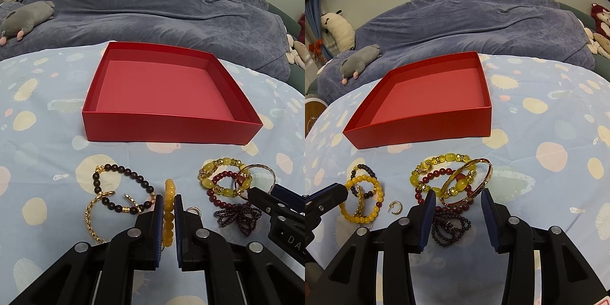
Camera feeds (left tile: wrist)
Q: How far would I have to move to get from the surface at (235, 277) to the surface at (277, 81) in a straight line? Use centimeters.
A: Best guess: 69.2 cm.
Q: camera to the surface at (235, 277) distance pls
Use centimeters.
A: 4.3 cm, roughly.
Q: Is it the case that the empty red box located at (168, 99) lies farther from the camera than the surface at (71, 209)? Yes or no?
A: Yes.
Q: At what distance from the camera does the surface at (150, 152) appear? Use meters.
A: 0.216 m or so.
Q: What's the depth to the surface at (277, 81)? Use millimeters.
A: Close to 481 mm.
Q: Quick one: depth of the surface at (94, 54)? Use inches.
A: Somewhere near 14.2 in.
